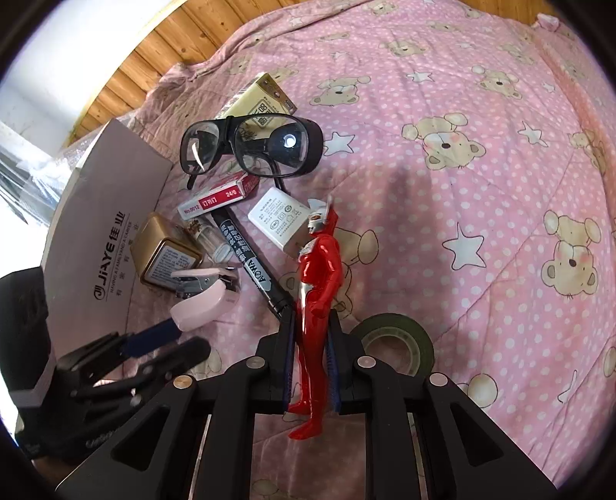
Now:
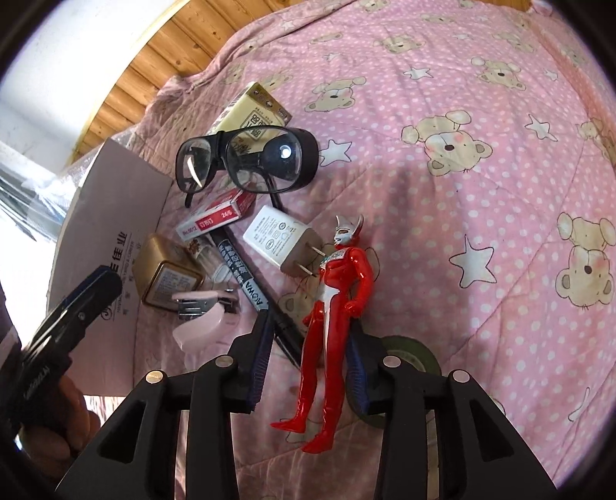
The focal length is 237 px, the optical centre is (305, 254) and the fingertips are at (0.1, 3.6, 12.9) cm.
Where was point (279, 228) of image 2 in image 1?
[285, 210]
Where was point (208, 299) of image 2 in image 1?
[209, 276]
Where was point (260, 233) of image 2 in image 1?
[266, 213]
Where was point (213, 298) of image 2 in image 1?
[214, 275]
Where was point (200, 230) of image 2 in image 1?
[203, 209]
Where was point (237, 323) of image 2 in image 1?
[237, 300]
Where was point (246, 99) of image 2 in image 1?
[256, 88]
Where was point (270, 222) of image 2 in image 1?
[277, 204]
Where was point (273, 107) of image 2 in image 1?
[281, 98]
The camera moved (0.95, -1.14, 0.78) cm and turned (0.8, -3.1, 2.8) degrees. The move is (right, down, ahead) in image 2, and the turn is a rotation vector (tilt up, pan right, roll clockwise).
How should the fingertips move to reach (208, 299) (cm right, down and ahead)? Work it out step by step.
Same point in image 1: (209, 276)
Lens distortion: small
With the camera's turn undone = (209, 276) rotated by (-0.8, 3.1, -2.8) degrees = (225, 283)
Parallax in x = 225 - 208 = 17 px
Pixels from centre = 225 - 305 = -80 px
Depth = (focal length * move right - pixels from centre * move ahead) / parallax = (237 * 0.95 - (-80) * 0.78) / 17 = (225.15 - (-62.4)) / 17 = 287.55 / 17 = 16.9 cm
Right of the camera ~ -7.4 cm
Down from the camera ~ 3.4 cm
From the fingertips = (right, down, depth) - fingertips = (-7.4, 3.4, 16.9) - (0.1, 3.6, 12.9) = (-7.5, -0.2, 4.0) cm
Between the fingers? no
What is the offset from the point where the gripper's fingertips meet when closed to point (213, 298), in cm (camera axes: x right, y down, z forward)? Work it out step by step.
Same point in image 1: (214, 275)
Lens distortion: small
With the camera's turn undone = (214, 275) rotated by (-0.8, 3.1, -2.8) degrees = (229, 282)
Parallax in x = 229 - 213 = 16 px
Pixels from centre = 229 - 305 = -76 px
Depth = (focal length * move right - pixels from centre * move ahead) / parallax = (237 * 0.95 - (-76) * 0.78) / 16 = (225.15 - (-59.28)) / 16 = 284.43 / 16 = 17.8 cm
Right of the camera ~ -7.4 cm
Down from the camera ~ 3.5 cm
From the fingertips = (right, down, depth) - fingertips = (-7.4, 3.5, 17.8) - (0.1, 3.6, 12.9) = (-7.5, -0.1, 4.9) cm
Between the fingers? no
